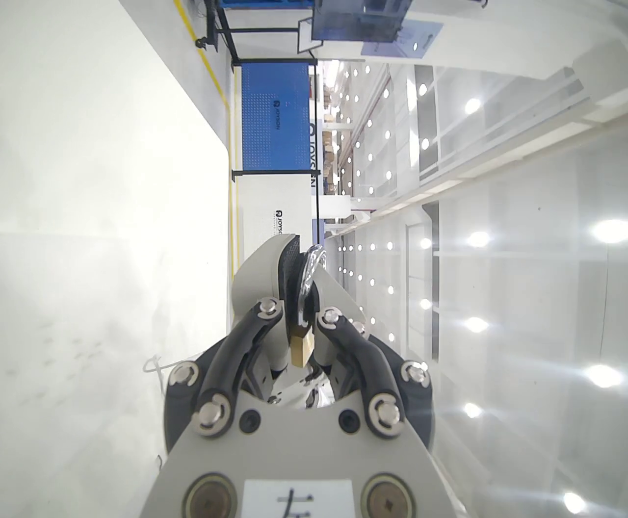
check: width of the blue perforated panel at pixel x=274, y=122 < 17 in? No.
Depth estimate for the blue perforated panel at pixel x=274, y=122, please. It's 104.1 in away.
